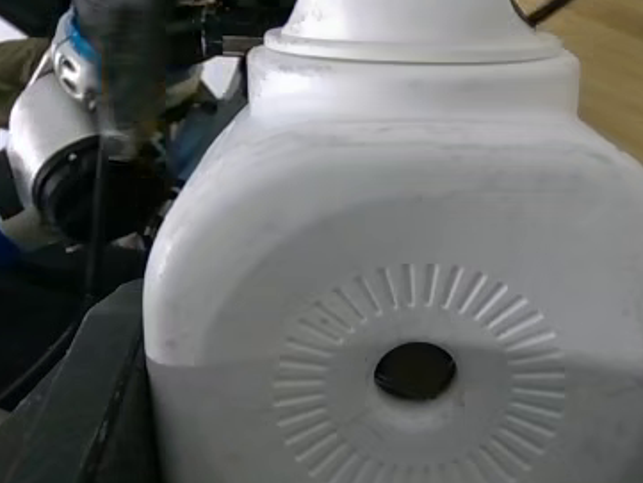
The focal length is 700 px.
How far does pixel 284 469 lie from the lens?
77 millimetres

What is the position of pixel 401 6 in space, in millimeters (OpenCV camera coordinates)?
(8, -23, 68)

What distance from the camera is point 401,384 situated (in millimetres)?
77

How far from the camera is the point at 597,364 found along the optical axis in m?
0.070

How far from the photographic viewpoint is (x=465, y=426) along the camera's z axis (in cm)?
7.5

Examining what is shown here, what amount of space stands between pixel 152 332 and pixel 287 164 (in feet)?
0.073

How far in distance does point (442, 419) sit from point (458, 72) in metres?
0.036

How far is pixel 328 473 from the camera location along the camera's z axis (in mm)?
77

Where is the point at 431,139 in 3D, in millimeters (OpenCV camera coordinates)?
(10, -10, 65)

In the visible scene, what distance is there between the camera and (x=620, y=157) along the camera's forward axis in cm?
6.8

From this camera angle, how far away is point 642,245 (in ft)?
0.218

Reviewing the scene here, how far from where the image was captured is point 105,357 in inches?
2.98

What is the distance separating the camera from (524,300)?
2.70 inches

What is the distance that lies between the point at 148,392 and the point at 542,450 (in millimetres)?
43

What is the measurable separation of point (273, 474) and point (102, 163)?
26.1 centimetres

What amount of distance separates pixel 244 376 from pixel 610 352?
0.121 feet

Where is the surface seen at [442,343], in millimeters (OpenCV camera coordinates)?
(12, 10, 71)
